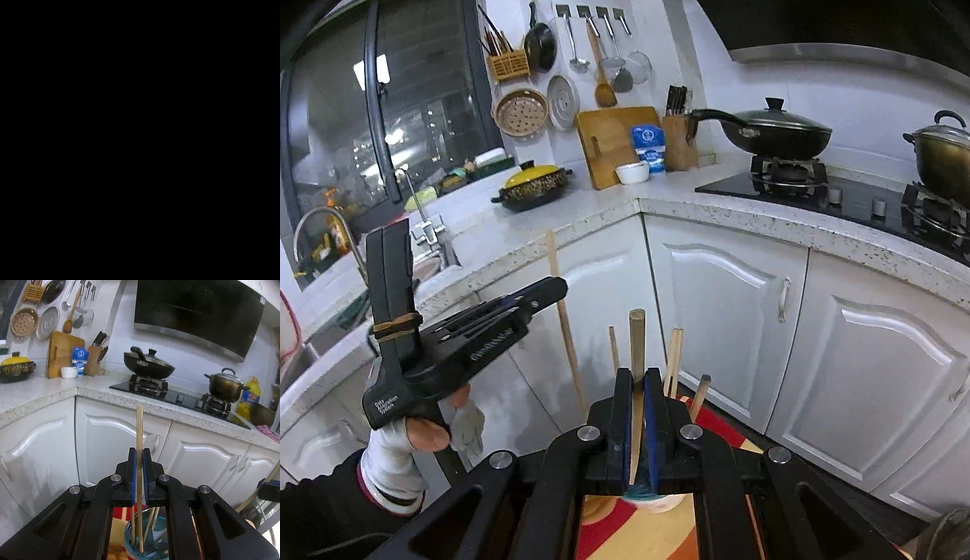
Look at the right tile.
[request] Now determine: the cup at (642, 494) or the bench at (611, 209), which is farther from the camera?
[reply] The bench
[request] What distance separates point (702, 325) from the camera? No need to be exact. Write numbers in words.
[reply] Thirty inches
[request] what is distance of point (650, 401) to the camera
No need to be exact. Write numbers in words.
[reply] Four inches
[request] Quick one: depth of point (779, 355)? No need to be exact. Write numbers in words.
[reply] Twenty-three inches
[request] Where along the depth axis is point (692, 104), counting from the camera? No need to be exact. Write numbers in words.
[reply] Thirty-seven inches
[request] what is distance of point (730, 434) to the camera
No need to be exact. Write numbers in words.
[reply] Fifteen inches
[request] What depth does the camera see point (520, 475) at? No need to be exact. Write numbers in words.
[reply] Two inches
